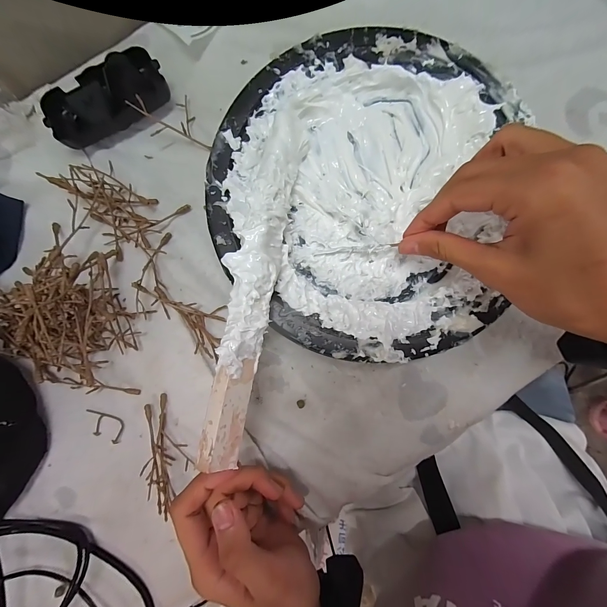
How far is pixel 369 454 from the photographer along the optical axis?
25.9 cm

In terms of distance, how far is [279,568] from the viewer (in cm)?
18.4

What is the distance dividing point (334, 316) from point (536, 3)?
39.9 cm

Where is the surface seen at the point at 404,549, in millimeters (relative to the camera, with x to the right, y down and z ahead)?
(110, 269, 316)

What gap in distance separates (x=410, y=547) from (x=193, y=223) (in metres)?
0.41

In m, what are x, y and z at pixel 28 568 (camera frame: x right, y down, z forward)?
(-0.242, 0.233, 0.254)

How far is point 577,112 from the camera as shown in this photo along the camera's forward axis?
0.29 meters

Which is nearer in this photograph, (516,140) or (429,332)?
(516,140)

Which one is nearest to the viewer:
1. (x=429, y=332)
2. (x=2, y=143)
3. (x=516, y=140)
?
(x=516, y=140)

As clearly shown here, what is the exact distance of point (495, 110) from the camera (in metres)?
0.23

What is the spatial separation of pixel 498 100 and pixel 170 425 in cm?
39.6

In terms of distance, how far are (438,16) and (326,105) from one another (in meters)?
0.20

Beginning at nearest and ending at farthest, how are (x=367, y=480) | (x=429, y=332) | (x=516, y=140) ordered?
(x=516, y=140), (x=429, y=332), (x=367, y=480)

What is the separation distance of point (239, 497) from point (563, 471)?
13.97 inches

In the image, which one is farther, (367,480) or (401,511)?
(401,511)

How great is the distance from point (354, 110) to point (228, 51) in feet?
0.47

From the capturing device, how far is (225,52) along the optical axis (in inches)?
11.09

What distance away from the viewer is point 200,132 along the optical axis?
0.28 meters

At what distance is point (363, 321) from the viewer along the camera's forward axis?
223mm

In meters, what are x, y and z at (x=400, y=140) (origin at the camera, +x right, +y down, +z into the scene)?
(0.084, -0.141, 0.249)

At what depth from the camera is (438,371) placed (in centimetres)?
26.1

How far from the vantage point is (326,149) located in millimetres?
251

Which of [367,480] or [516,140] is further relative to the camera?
[367,480]
